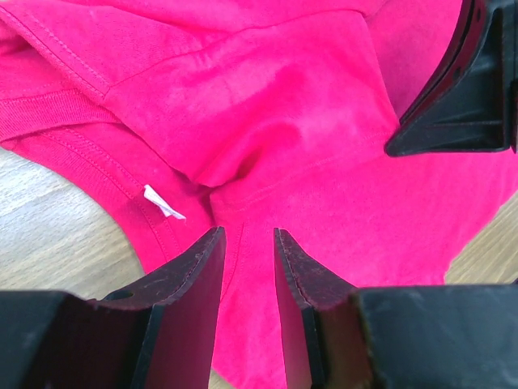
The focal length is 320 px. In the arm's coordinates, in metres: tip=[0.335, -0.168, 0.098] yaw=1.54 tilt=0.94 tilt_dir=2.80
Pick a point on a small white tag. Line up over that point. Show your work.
Small white tag: at (150, 194)
Going straight down, the gripper lands at: (208, 220)
Offset right in the image ~ -0.040 m
Offset up in the image ~ 0.019 m
Image right, in the arm's axes = (cos(yaw), sin(yaw)) = (cos(1.54), sin(1.54)) = (0.031, 1.000)
Image up, in the arm's axes = (-sin(yaw), cos(yaw)) = (-1.000, 0.031)
Move = offset right * image right + offset up * image up = -0.040 * (0.031, 1.000) + 0.019 * (-1.000, 0.031) = (-0.020, -0.039) m
New position = tip + move = (0.335, -0.168) + (-0.020, -0.039) = (0.315, -0.207) m
Distance to move = sqrt((-0.020)**2 + (-0.039)**2) = 0.044 m
Lined up to begin with (within 0.02 m)? 0.044 >= 0.02, so no
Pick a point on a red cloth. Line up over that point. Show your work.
Red cloth: at (248, 109)
Going straight down, the gripper lands at: (208, 220)
Offset right in the image ~ 0.030 m
Offset up in the image ~ 0.081 m
Image right, in the arm's axes = (cos(yaw), sin(yaw)) = (cos(1.54), sin(1.54)) = (0.031, 1.000)
Image up, in the arm's axes = (-sin(yaw), cos(yaw)) = (-1.000, 0.031)
Move = offset right * image right + offset up * image up = 0.030 * (0.031, 1.000) + 0.081 * (-1.000, 0.031) = (-0.080, 0.033) m
New position = tip + move = (0.335, -0.168) + (-0.080, 0.033) = (0.255, -0.135) m
Distance to move = sqrt((-0.080)**2 + 0.033**2) = 0.087 m
Lined up to begin with (within 0.02 m)? 0.087 >= 0.02, so no
